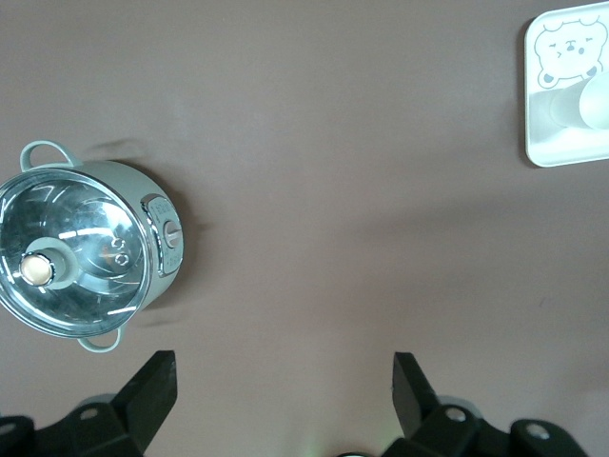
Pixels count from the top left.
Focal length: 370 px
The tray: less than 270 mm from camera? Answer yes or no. no
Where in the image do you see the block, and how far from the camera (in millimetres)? The camera can't see the block from here.
